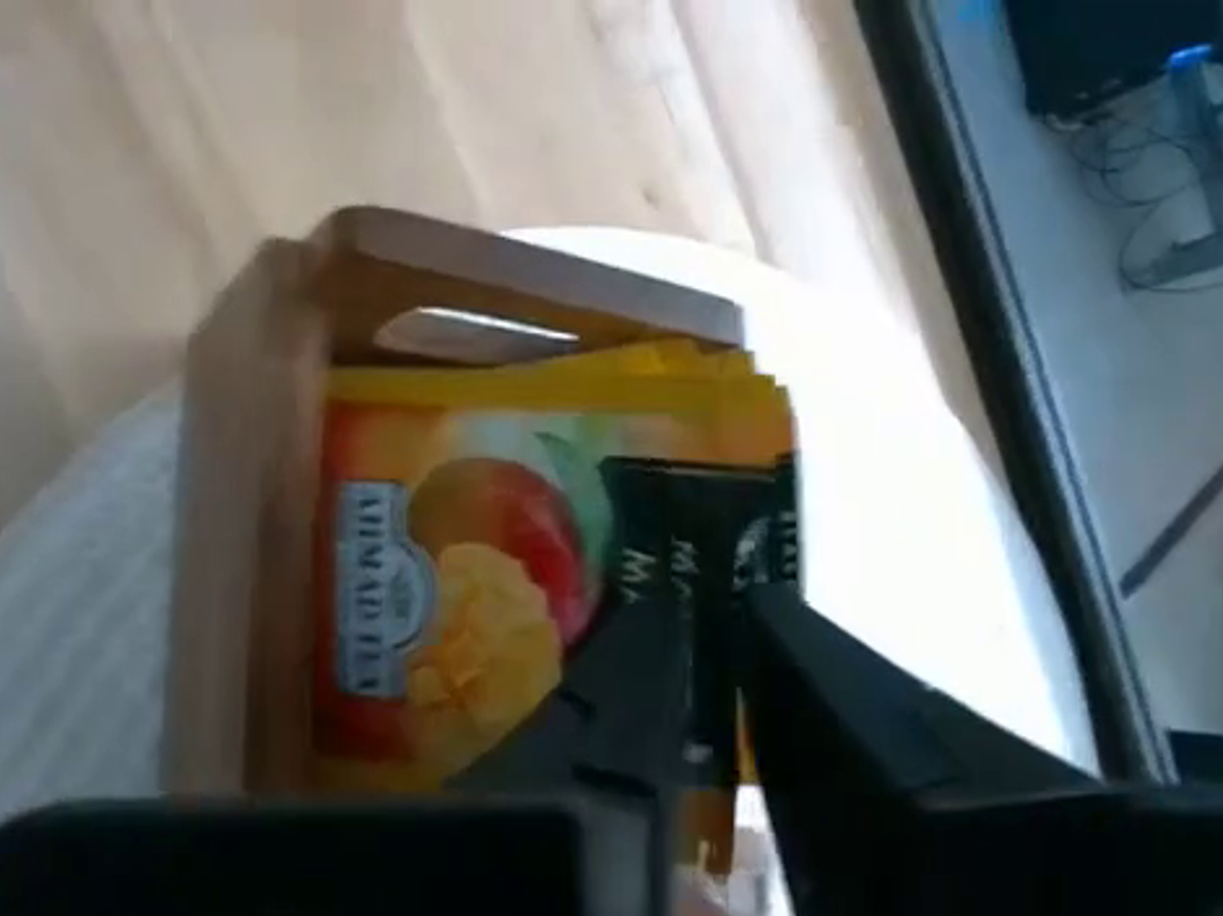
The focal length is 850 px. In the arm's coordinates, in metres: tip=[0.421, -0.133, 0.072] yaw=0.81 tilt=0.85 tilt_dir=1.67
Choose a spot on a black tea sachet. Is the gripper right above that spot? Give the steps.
Black tea sachet: pixel (706, 516)
Spot straight below the gripper: (459, 641)
Offset right in the image ≈ 0.002 m
Offset up in the image ≈ 0.014 m
Image right, in the arm's axes = (cos(yaw), sin(yaw)) = (cos(0.81), sin(0.81)) = (0.689, 0.724)
Image up, in the arm's axes = (-sin(yaw), cos(yaw)) = (-0.724, 0.689)
Move = offset right * image right + offset up * image up = 0.002 * (0.689, 0.724) + 0.014 * (-0.724, 0.689) = (-0.009, 0.011) m
New position = tip + move = (0.421, -0.133) + (-0.009, 0.011) = (0.412, -0.122) m
Distance to move = sqrt((-0.009)^2 + 0.011^2) = 0.014 m
Lined up (within 0.02 m)? 0.014 < 0.02, so yes
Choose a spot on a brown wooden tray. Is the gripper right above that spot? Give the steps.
Brown wooden tray: pixel (253, 391)
Spot straight below the gripper: (459, 641)
Offset right in the image ≈ -0.052 m
Offset up in the image ≈ 0.030 m
Image right, in the arm's axes = (cos(yaw), sin(yaw)) = (cos(0.81), sin(0.81)) = (0.689, 0.724)
Image up, in the arm's axes = (-sin(yaw), cos(yaw)) = (-0.724, 0.689)
Move = offset right * image right + offset up * image up = -0.052 * (0.689, 0.724) + 0.030 * (-0.724, 0.689) = (-0.058, -0.017) m
New position = tip + move = (0.421, -0.133) + (-0.058, -0.017) = (0.363, -0.150) m
Distance to move = sqrt((-0.058)^2 + (-0.017)^2) = 0.060 m
Lined up (within 0.02 m)? 0.060 >= 0.02, so no
